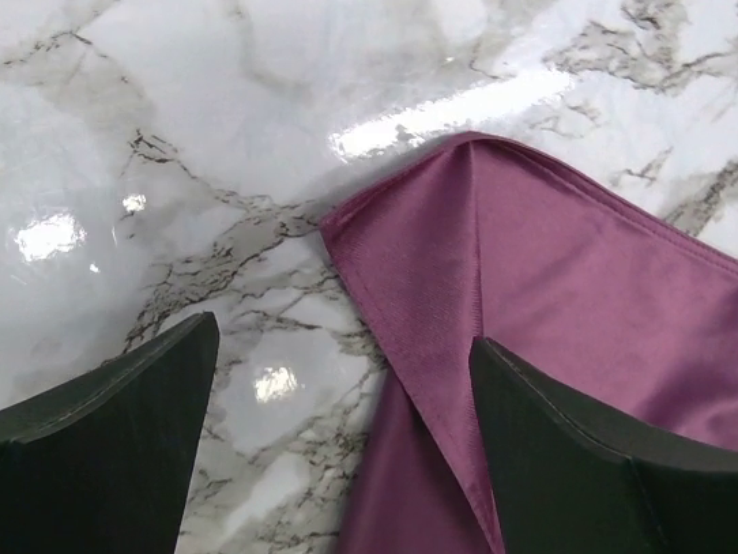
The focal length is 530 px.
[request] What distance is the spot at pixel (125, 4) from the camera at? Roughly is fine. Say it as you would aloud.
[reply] Sixteen centimetres
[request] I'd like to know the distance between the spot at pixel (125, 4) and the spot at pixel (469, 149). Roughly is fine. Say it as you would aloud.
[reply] Twelve centimetres
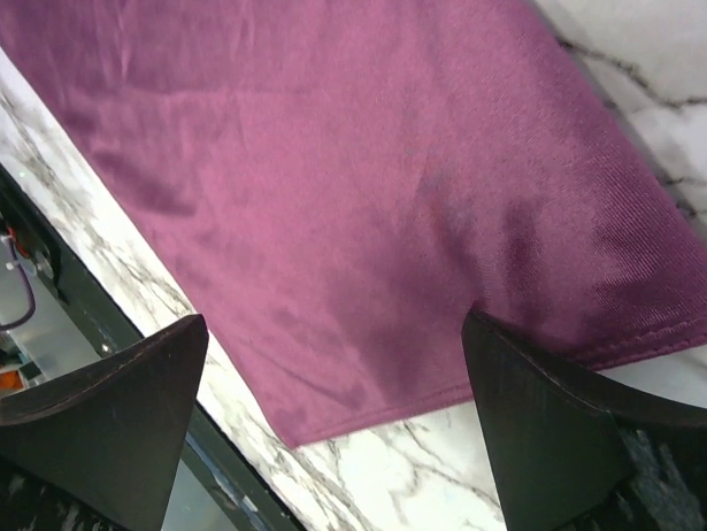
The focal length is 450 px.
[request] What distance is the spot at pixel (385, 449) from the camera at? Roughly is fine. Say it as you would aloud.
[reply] Twenty-two centimetres
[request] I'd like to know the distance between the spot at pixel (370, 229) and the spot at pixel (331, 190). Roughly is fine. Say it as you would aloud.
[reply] Two centimetres
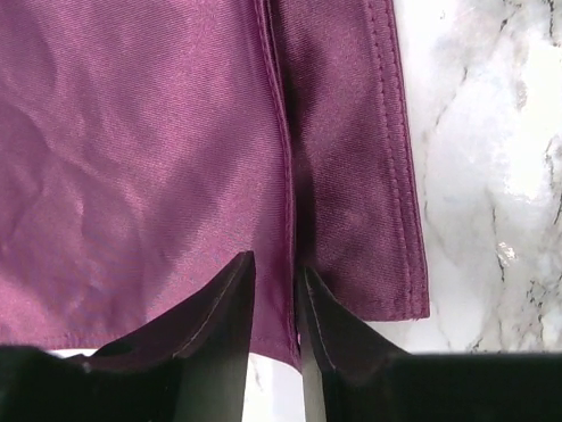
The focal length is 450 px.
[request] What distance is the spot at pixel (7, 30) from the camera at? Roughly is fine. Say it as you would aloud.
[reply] Sixteen centimetres
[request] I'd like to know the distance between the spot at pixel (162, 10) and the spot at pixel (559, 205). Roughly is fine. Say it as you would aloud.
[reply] Thirteen centimetres
